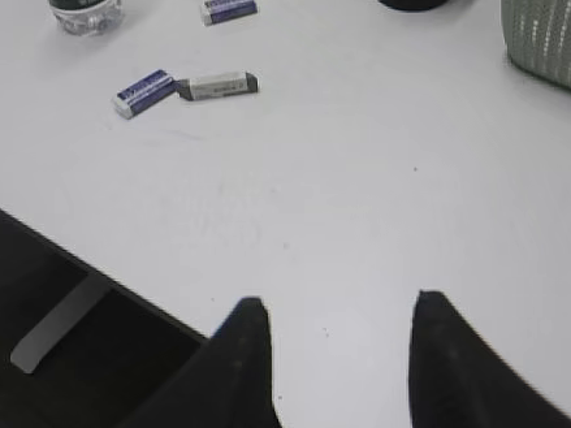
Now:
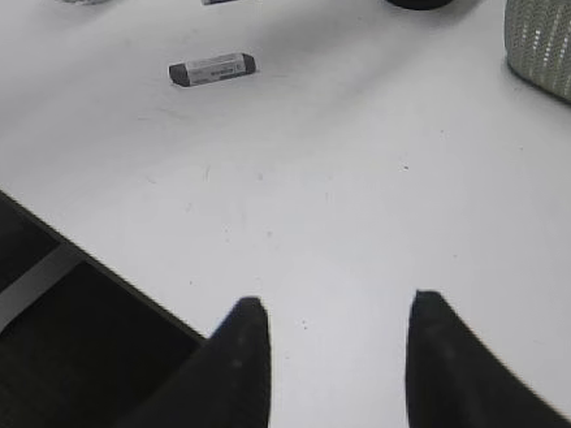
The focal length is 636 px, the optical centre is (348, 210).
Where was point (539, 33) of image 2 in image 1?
[536, 23]
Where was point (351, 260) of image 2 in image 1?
[366, 263]
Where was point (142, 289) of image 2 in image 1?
[163, 306]
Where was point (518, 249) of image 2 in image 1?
[532, 238]
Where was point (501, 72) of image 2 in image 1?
[503, 66]
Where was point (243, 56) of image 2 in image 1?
[246, 75]
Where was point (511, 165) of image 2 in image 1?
[519, 156]
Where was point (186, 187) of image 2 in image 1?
[199, 204]
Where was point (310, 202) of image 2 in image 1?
[321, 208]
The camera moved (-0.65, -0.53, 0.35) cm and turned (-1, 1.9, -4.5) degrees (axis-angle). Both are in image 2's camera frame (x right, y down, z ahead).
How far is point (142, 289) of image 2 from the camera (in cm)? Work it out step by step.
Same point in image 1: (163, 306)
Lens distortion: small
With the camera's turn undone = (163, 306) rotated by (1, -1.9, 4.5) degrees = (134, 280)
Shift in y = 280 − 289 = -9 px, too small to triangulate
Depth ≈ 38.0 cm
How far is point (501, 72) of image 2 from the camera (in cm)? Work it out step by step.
Same point in image 1: (503, 66)
Lens distortion: small
With the camera's turn undone = (503, 66) rotated by (1, -1.9, 4.5) degrees = (493, 67)
Shift in x = 493 − 501 = -8 px, too small to triangulate
Depth ≈ 51.1 cm
